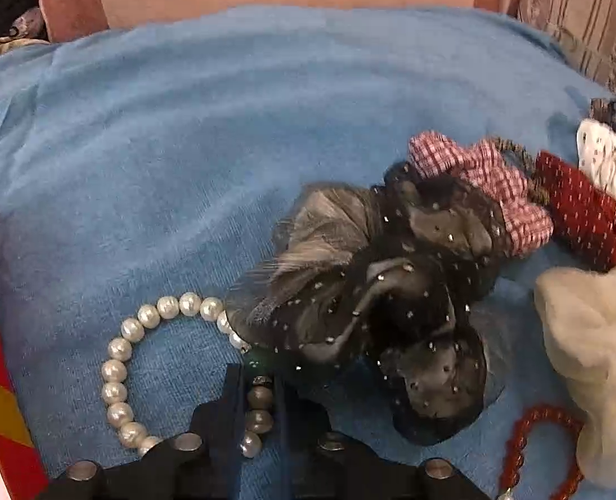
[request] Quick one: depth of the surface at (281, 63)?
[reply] about 9.4 in
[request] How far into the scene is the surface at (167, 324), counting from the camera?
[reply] about 4.9 in
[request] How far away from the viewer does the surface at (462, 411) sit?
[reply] about 3.4 in
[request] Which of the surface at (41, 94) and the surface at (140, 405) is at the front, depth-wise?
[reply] the surface at (140, 405)
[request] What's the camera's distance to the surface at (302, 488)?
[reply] about 2.4 in
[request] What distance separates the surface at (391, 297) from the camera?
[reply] about 3.2 in
